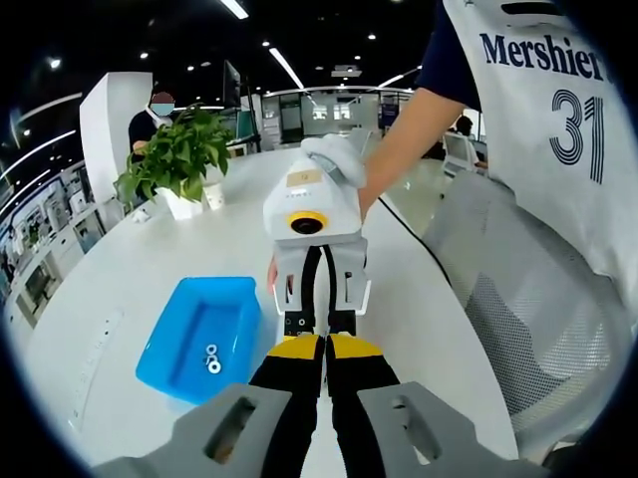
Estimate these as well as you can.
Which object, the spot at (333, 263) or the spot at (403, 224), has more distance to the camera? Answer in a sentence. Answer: Between the spot at (333, 263) and the spot at (403, 224), the greater distance from the camera belongs to the spot at (403, 224).
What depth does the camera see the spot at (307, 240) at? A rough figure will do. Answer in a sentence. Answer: The distance between the camera and the spot at (307, 240) comes out to 0.18m.
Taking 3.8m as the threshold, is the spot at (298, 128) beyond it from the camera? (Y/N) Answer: Y
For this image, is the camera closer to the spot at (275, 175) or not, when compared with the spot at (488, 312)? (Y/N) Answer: N
